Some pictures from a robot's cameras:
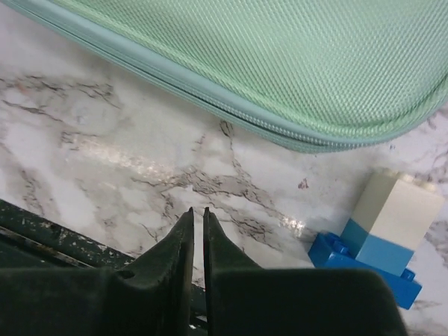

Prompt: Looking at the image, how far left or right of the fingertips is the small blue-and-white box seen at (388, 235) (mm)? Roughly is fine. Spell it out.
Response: one hundred seventeen millimetres right

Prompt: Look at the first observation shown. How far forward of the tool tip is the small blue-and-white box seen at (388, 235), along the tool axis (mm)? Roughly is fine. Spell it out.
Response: nine millimetres

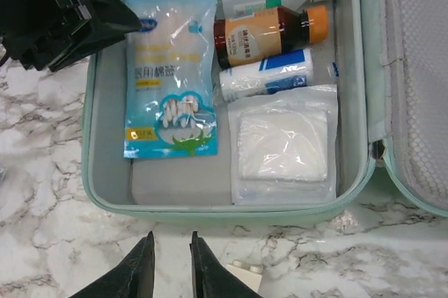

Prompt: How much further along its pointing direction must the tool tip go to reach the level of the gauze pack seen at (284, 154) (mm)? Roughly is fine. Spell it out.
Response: one hundred forty-five millimetres

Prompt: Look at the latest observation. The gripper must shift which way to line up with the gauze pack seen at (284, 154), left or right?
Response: right

